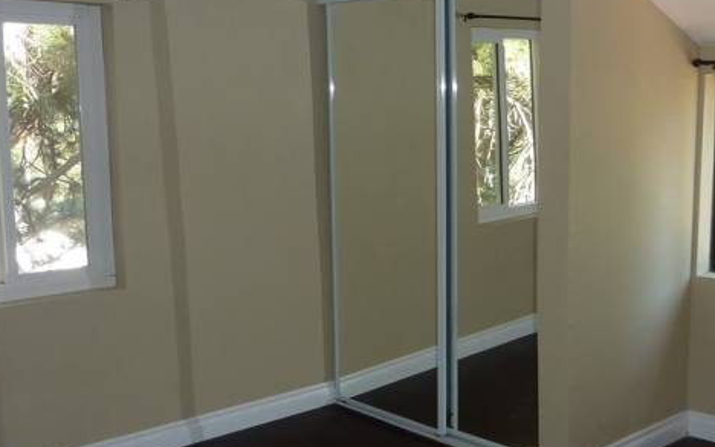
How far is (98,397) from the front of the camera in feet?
11.8

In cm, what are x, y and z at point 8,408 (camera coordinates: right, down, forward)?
(-140, 74, 337)

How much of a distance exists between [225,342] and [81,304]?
0.73 metres

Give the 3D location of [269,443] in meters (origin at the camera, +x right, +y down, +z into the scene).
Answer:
(-0.41, 1.03, 3.89)

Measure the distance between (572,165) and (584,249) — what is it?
1.17 feet

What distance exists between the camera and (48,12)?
3.44 metres

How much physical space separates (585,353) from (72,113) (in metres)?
2.39

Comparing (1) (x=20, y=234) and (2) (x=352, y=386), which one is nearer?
(1) (x=20, y=234)

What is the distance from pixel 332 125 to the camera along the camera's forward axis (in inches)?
166

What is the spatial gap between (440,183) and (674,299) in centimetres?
122

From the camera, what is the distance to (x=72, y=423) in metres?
3.54

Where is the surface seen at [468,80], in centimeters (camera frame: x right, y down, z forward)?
(50, -64, 361)

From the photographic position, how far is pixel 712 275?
12.4ft

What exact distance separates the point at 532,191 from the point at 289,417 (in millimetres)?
1759

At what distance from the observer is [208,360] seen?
3.92m

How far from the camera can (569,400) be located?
10.7 ft

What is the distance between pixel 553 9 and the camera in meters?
3.09

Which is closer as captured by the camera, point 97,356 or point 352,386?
point 97,356

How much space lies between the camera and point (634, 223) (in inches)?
136

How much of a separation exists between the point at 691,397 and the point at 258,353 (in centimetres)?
210

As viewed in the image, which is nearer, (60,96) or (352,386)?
(60,96)
